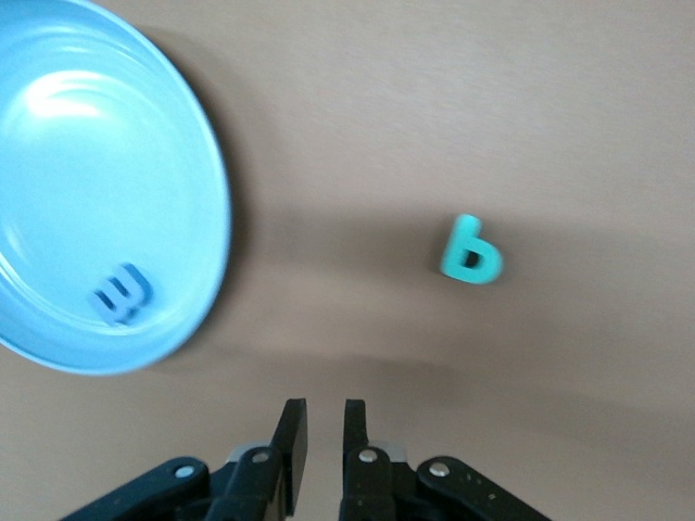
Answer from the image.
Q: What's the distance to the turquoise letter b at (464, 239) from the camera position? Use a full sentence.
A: The range from the camera to the turquoise letter b at (464, 239) is 19.8 centimetres.
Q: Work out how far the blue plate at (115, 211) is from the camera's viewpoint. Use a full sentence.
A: In camera coordinates, the blue plate at (115, 211) has a depth of 23.5 centimetres.
